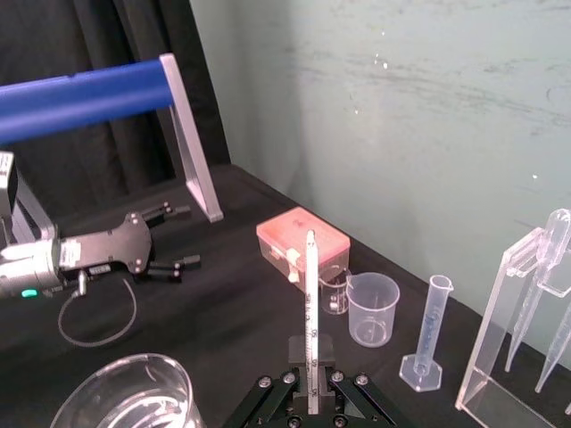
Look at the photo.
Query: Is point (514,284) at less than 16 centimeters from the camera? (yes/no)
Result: No
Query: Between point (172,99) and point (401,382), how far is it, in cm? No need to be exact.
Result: 51 centimeters
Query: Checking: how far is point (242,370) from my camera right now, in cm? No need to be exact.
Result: 39 centimeters
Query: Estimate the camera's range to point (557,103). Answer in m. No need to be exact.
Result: 0.49 meters
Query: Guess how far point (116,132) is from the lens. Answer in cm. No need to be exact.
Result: 101 centimeters
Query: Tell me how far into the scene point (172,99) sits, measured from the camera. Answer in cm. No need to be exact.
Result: 56 centimeters
